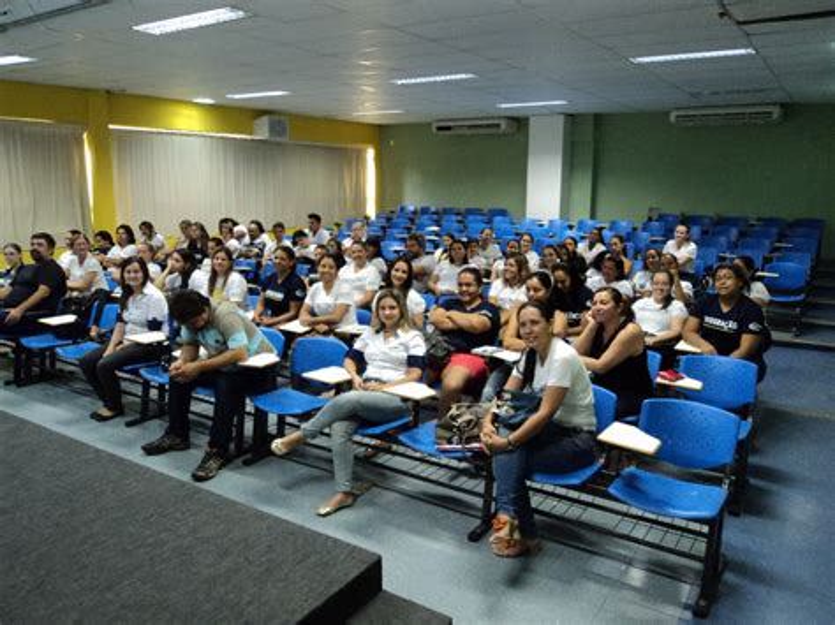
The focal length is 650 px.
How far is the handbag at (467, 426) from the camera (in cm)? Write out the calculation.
Endpoints: (437, 448), (492, 404)
True size ≈ 34.1 cm
Size in the image = √((492 - 437)² + (448 - 404)²) = 70 px
Distance = focal length × true size / size in the image = 650 × 34.1 / 70 = 316.6 cm
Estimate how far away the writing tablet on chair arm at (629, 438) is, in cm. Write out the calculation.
Endpoints: (603, 430), (660, 447)
True size ≈ 24.6 cm
Size in the image = √((660 - 603)² + (447 - 430)²) = 59 px
Distance = focal length × true size / size in the image = 650 × 24.6 / 59 = 271.0 cm
